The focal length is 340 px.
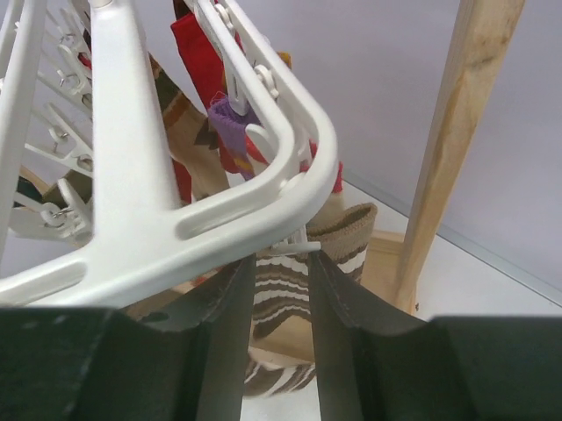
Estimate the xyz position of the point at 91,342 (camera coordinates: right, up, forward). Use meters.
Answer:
(-0.018, -0.012, 0.033)

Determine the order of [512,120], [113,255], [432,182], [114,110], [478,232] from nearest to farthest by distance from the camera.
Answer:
[113,255], [114,110], [432,182], [512,120], [478,232]

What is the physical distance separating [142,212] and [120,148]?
0.107 ft

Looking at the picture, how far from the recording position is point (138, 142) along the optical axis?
0.12m

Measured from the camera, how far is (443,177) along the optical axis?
20.5cm

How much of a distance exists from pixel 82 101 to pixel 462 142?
0.25 m

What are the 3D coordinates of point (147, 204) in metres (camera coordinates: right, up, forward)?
(-0.041, 0.003, 0.106)

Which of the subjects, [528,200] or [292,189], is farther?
[528,200]

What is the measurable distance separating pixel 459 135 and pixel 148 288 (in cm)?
16.4

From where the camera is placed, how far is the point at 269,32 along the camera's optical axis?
61.3cm

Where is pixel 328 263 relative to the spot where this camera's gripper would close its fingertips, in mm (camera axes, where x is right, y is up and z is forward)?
(17, 1, -32)

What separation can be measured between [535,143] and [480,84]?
33.0cm

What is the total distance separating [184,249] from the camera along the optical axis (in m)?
0.10

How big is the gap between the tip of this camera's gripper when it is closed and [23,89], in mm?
142

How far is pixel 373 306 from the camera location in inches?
3.21

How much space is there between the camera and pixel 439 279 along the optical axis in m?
0.55

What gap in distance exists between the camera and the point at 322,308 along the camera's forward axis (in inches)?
3.27

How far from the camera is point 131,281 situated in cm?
9.4

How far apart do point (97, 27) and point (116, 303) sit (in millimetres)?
160

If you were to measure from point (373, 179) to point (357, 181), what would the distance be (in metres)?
0.04

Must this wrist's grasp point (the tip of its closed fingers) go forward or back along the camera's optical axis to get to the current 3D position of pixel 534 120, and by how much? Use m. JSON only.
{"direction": "forward", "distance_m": 0.236}

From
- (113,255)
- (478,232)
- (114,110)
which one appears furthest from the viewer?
(478,232)

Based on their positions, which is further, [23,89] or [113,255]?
[23,89]

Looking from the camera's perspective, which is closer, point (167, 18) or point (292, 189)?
point (292, 189)

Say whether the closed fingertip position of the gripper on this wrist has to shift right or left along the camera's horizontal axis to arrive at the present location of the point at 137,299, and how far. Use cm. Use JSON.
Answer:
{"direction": "left", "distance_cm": 4.0}

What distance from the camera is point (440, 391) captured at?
0.101 ft

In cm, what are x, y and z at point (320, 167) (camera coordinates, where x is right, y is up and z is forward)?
(1.2, 1.4, 10.4)
